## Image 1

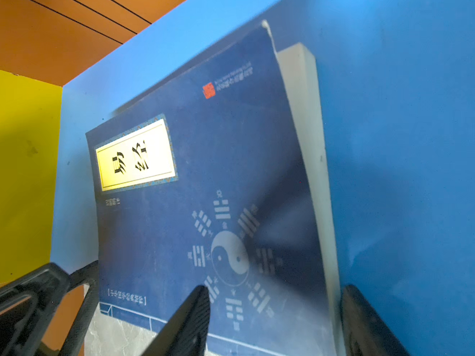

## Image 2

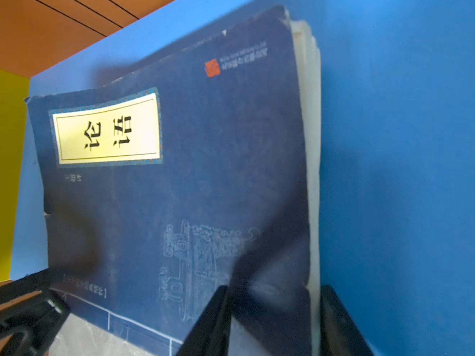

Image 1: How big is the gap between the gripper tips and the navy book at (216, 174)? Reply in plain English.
Distance from the fingertips to the navy book at (216, 174): 53 mm.
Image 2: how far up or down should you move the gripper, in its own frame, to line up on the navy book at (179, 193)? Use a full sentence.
In end-effector coordinates, the vertical delta from the gripper's pointing axis to the navy book at (179, 193) is 28 mm up.
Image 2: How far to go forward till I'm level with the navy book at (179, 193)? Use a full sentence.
The approach depth from the fingertips to the navy book at (179, 193) is about 26 mm.
